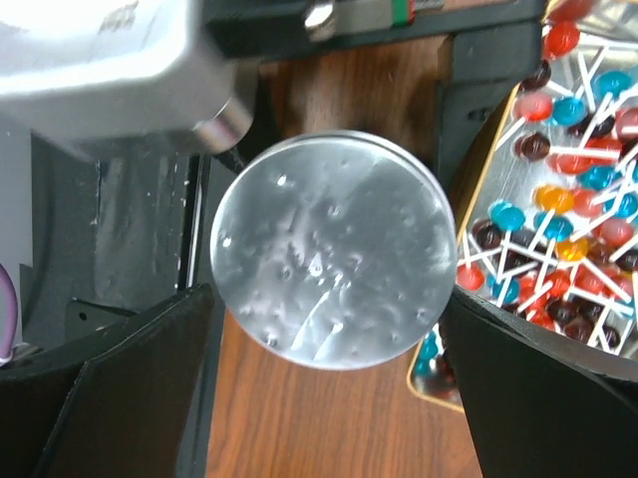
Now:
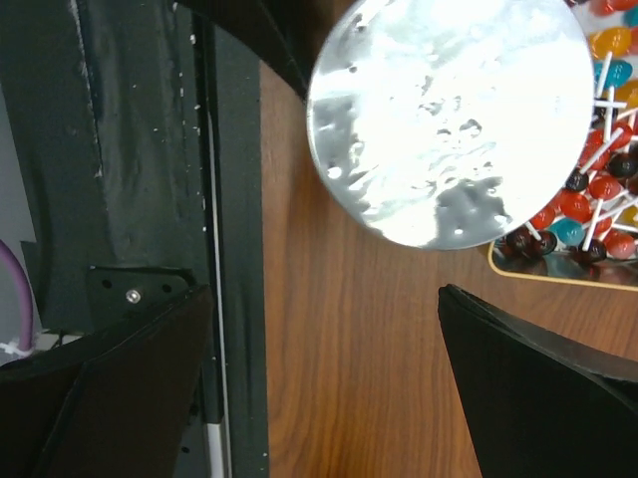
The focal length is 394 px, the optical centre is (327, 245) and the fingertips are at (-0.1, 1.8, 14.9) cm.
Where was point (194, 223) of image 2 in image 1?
[168, 279]
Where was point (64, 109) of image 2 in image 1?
[76, 164]
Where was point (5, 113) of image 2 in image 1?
[29, 155]
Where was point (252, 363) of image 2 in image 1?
[202, 412]
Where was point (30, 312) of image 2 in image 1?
[13, 327]
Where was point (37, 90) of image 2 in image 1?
[58, 145]
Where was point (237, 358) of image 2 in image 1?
[193, 404]
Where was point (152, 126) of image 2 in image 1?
[146, 191]
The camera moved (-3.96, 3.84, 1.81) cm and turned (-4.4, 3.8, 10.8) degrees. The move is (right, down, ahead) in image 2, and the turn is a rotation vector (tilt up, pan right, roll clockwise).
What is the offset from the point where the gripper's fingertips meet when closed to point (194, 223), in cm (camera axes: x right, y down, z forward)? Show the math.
Match in image 1: (168, 279)
Lens distortion: small
Without the rotation = (168, 279) rotated by (4.4, -3.8, -10.8) degrees = (145, 282)
Disparity in y = 282 - 223 = 59 px
Pixels from centre = 282 - 245 = 37 px
Depth = (focal length * move down - pixels from centre * move ahead) / disparity = (394 * 3.84 - 37 * 1.81) / 59 = (1512.96 - 66.97) / 59 = 1445.99 / 59 = 24.5 cm
Right of the camera = (x - centre x) * depth / focal length = (194 - 327) * 24.5 / 394 = -8.3 cm
Down from the camera = (y - centre y) * depth / focal length = (223 - 245) * 24.5 / 394 = -1.4 cm
From the fingertips = (right, down, depth) - fingertips = (-8.3, -1.4, 24.5) - (-0.1, 1.8, 14.9) = (-8.2, -3.2, 9.6) cm
Would the fingertips close on that exact spot? no
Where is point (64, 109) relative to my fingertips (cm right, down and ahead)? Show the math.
Match in image 1: (76, 164)
Lens distortion: small
Without the rotation = (76, 164) rotated by (4.4, -3.8, -10.8) degrees = (19, 182)
Disparity in y = 182 - 109 = 73 px
Pixels from centre = 182 - 245 = -63 px
Depth = (focal length * move down - pixels from centre * move ahead) / disparity = (394 * 3.84 - (-63) * 1.81) / 73 = (1512.96 - (-114.03)) / 73 = 1626.99 / 73 = 22.3 cm
Right of the camera: about -15.2 cm
Down from the camera: about -7.8 cm
From the fingertips = (right, down, depth) - fingertips = (-15.2, -7.8, 22.3) - (-0.1, 1.8, 14.9) = (-15.1, -9.6, 7.4) cm
Would the fingertips close on that exact spot? no
